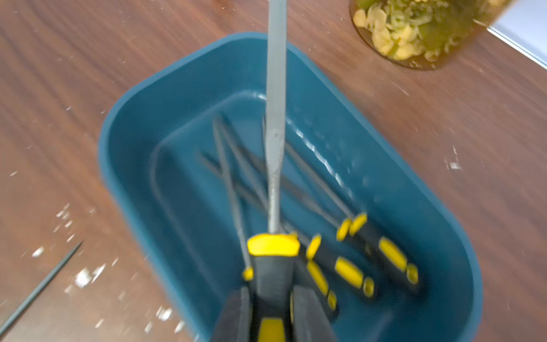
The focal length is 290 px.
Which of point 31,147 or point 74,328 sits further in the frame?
point 31,147

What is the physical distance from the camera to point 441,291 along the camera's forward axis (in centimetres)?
21.5

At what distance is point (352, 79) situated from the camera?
324mm

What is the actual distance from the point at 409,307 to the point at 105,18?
0.39 m

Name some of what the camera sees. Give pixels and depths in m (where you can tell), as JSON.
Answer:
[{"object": "file", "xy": [277, 63]}, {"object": "blue box", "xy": [120, 160], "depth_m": 0.203}]

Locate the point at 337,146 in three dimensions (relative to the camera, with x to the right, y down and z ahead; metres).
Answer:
(0.052, -0.020, 0.244)

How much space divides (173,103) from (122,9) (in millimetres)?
167

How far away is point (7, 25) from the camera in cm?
27.3

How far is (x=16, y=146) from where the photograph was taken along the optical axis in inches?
9.28

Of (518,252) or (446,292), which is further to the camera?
(518,252)

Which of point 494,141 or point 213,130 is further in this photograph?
point 494,141

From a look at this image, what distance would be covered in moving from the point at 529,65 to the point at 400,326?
1.181ft

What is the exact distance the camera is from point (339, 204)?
0.832 feet

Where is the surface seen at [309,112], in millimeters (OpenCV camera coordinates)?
(30, -48, 250)

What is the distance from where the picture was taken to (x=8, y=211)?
0.22 meters

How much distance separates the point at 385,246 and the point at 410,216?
29 mm

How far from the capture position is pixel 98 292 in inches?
8.38

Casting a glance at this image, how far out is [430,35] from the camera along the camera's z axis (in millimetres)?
296
